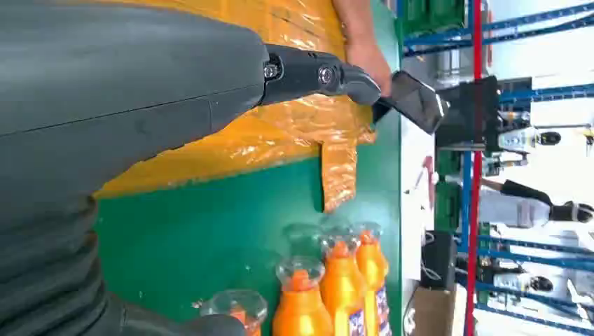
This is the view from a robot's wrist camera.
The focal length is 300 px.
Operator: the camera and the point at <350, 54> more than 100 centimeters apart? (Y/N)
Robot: N
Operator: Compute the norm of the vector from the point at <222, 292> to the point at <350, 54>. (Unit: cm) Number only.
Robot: 43.3
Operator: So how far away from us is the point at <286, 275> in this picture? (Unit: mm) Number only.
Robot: 380
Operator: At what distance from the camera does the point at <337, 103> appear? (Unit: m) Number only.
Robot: 0.518
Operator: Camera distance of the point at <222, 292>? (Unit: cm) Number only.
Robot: 31.3
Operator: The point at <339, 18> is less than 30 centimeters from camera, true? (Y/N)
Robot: N
